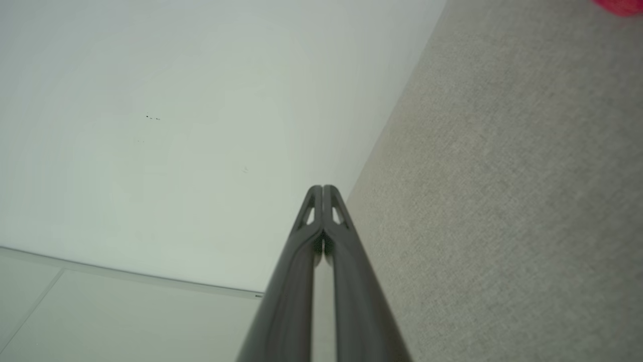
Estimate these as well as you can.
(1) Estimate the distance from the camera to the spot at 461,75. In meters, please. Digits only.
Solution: 0.243
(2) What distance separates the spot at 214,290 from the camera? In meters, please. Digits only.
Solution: 1.010
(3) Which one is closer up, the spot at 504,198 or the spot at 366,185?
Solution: spot at 504,198
